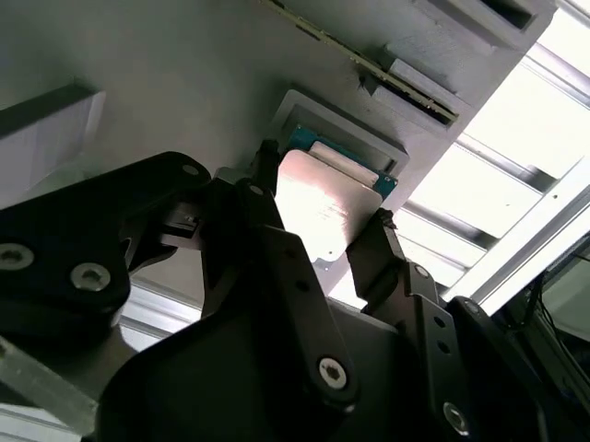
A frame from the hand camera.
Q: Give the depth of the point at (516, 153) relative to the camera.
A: Close to 16.8 centimetres.
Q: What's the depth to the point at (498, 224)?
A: Somewhere near 18.9 centimetres.
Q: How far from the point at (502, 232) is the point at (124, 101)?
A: Around 19.5 centimetres.
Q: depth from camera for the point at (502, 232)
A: Approximately 19.2 centimetres.
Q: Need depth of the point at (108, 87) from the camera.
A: Around 15.3 centimetres.
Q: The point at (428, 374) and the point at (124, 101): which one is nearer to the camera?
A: The point at (428, 374) is in front.
